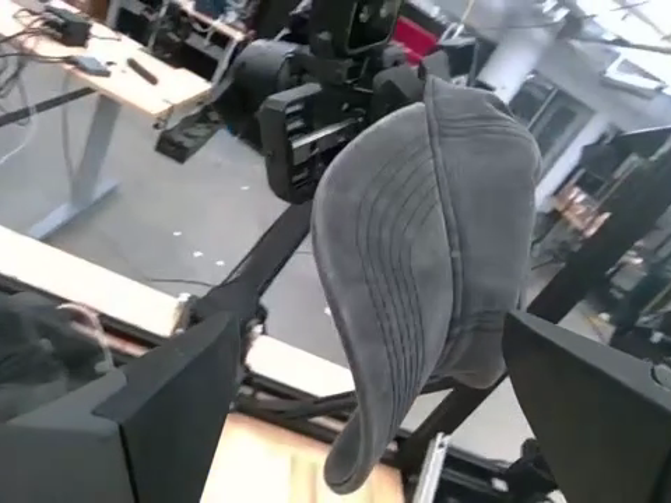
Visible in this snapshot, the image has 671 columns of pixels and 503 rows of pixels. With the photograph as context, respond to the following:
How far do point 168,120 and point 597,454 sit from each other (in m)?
1.981

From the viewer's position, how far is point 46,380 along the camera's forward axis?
0.429 metres

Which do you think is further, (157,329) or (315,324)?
(315,324)

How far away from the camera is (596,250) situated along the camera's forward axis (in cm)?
54.2

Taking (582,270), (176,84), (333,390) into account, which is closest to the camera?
(582,270)

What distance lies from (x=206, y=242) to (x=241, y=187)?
901 millimetres

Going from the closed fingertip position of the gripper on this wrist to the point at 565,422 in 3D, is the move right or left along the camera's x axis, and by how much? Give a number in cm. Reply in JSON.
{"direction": "right", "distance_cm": 3.3}

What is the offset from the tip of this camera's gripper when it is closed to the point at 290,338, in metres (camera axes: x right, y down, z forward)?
(-0.240, 0.421, 2.170)

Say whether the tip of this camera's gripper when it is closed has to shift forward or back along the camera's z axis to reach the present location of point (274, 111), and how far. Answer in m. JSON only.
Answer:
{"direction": "forward", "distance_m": 0.106}

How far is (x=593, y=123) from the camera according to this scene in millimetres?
4579

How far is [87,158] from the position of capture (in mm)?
2114

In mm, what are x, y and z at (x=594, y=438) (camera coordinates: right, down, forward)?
(44, 32, 76)

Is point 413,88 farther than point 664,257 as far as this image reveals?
No

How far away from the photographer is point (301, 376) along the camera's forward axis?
2.650 feet

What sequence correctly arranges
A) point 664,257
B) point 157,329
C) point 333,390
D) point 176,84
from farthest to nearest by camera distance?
point 664,257 > point 176,84 > point 333,390 > point 157,329

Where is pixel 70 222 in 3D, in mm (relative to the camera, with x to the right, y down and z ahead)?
(-1246, -134, 2110)

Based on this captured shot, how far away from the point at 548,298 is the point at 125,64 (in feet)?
6.497

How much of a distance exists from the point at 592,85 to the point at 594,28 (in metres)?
0.521

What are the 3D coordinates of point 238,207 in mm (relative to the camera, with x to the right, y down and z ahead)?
(-662, -298, 3082)

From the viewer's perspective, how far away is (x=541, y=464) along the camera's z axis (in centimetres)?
78.0

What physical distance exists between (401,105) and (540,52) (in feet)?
16.453

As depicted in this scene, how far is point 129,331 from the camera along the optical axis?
2.228 feet

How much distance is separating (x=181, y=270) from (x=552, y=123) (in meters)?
4.091

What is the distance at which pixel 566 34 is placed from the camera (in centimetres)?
438.7

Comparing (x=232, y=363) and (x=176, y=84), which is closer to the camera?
(x=232, y=363)

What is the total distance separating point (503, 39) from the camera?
14.719 feet

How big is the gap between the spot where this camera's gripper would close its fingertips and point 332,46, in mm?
216
